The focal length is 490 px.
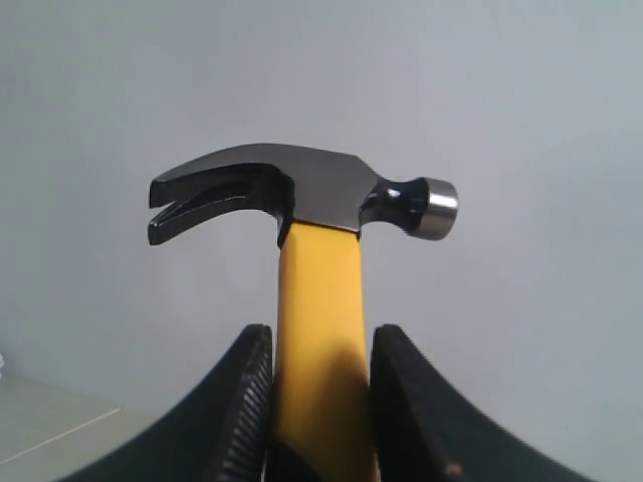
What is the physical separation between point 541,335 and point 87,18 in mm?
715

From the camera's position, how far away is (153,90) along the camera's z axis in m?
0.679

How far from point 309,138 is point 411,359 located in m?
0.489

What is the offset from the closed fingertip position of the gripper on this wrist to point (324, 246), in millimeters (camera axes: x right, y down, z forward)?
(-1, -27, 10)

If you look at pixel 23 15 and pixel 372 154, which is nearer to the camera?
pixel 372 154

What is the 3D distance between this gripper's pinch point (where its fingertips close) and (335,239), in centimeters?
3.1

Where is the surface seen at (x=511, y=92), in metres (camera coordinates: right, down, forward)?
(0.174, -0.117, 0.452)

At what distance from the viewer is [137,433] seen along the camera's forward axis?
779 millimetres

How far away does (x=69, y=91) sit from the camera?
76.5 centimetres

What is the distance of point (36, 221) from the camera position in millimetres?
885

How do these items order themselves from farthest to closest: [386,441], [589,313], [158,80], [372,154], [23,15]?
[23,15] > [158,80] > [372,154] > [589,313] > [386,441]

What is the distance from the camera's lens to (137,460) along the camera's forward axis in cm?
6.4

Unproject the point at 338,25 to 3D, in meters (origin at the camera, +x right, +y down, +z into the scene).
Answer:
(0.019, -0.209, 0.531)

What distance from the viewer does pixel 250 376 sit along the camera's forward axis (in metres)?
0.090

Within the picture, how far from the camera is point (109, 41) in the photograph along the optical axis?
0.704m

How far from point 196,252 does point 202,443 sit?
0.656 metres

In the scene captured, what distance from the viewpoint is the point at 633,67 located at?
399mm

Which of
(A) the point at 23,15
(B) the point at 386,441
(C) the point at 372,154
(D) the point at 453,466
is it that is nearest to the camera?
(D) the point at 453,466

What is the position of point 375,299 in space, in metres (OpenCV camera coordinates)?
(0.062, 0.088, 0.556)

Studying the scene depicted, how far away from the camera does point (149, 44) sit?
26.29 inches

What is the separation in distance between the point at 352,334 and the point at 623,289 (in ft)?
1.320

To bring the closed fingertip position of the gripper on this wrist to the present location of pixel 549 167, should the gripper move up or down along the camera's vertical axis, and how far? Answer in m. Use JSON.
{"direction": "up", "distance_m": 0.082}

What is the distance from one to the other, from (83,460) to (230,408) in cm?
77.2

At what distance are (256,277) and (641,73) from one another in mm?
469

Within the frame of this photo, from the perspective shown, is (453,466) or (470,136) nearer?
(453,466)

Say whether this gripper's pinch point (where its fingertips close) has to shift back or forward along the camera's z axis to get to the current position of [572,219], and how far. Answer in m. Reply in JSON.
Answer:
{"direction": "forward", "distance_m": 0.321}
